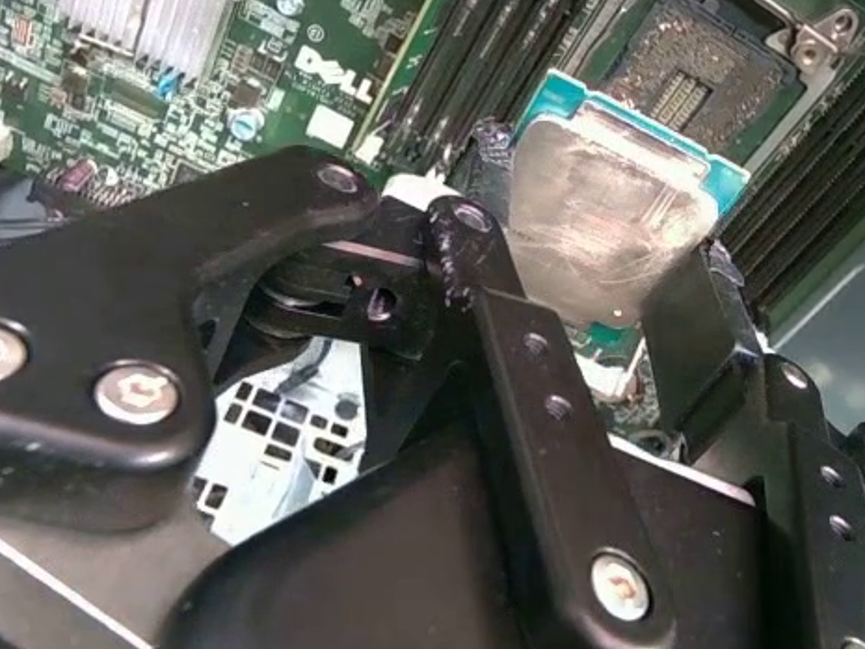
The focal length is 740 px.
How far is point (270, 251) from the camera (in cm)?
8.6
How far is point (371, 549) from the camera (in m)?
0.062
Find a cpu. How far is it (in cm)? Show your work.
Pixel: (603, 209)
Edges: (513, 167), (677, 257)
Size in pixels = √((677 − 513)² + (257 − 167)²) = 187 px
Actual size ≈ 3.8 cm
Distance = focal length × actual size / size in pixels = 740 × 3.8 / 187 = 15.0 cm
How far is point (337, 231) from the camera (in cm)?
9.8
